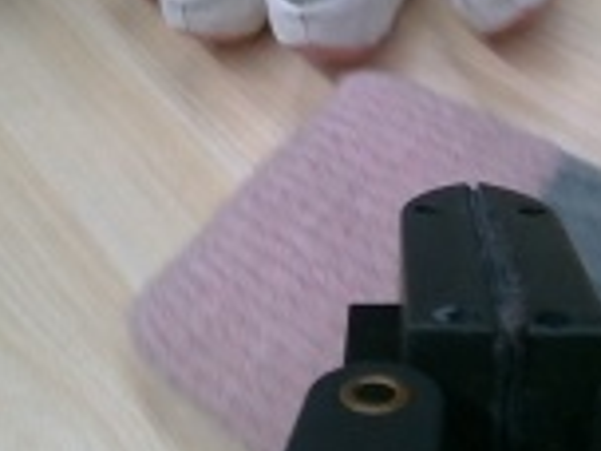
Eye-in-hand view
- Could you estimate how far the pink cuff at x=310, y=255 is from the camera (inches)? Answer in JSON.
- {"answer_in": 6.3}
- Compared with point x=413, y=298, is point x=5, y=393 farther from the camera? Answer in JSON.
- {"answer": true}
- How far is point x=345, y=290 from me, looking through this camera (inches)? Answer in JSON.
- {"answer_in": 6.1}
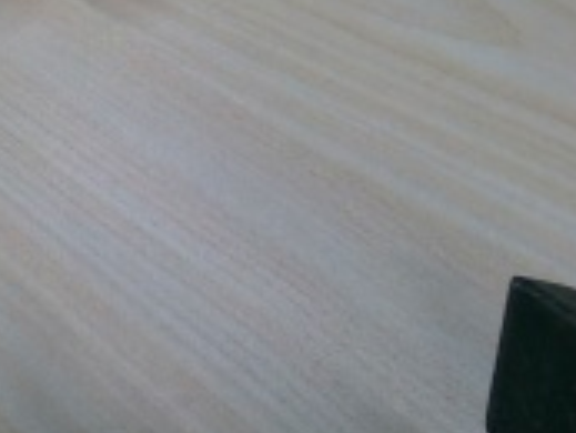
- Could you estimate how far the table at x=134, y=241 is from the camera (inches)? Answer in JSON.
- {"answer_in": 5.5}
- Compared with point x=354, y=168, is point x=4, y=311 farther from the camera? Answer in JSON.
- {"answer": false}
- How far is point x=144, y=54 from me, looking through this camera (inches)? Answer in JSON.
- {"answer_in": 6.5}
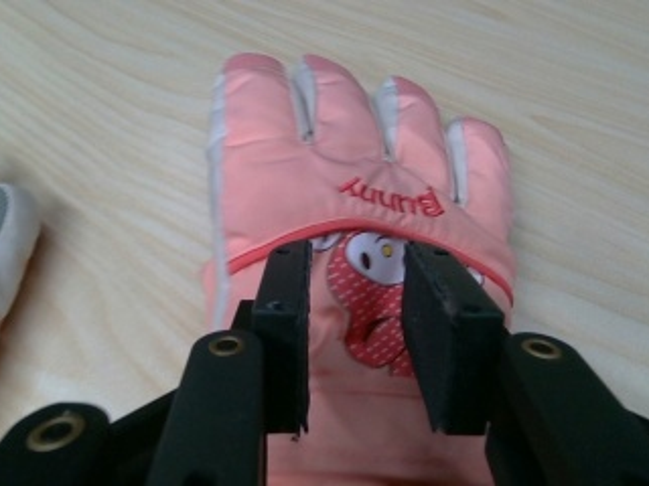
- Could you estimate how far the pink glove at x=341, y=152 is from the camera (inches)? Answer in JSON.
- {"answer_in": 5.4}
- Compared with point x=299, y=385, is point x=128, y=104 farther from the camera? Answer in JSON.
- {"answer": true}
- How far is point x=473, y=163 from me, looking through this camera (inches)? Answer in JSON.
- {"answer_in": 6.4}
